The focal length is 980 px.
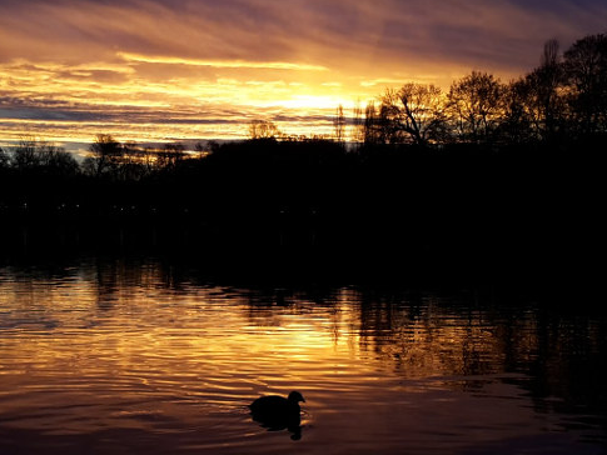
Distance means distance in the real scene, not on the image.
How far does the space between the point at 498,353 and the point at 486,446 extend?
29.1ft

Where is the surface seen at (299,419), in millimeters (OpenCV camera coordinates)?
(-60, 2739, 13973)

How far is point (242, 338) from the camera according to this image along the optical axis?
23095 millimetres

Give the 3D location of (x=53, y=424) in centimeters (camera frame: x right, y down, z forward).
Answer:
(-352, 278, 1345)

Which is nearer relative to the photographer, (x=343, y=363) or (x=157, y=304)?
(x=343, y=363)

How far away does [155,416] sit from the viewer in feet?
46.4

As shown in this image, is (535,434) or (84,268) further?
(84,268)

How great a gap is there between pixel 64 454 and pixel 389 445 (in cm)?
419

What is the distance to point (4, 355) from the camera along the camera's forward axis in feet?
62.9

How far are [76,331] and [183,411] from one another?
9.78m

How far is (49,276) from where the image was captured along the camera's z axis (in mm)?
42921

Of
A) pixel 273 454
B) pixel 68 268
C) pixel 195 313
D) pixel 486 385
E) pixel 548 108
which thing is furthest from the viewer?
pixel 548 108

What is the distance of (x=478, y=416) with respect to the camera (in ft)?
48.9

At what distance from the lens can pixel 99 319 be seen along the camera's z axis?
26.4 m

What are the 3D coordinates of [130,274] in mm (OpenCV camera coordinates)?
(-8243, 2250, 46131)

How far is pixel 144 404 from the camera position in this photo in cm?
1501

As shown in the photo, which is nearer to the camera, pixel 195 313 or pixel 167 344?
pixel 167 344

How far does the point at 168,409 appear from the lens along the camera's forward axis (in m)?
14.7

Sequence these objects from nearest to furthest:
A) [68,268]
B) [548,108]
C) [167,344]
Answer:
1. [167,344]
2. [68,268]
3. [548,108]

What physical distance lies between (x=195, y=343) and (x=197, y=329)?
259cm

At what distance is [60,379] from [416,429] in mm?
6485

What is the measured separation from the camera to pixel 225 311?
95.2ft

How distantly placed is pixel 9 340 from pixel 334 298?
15.0 m
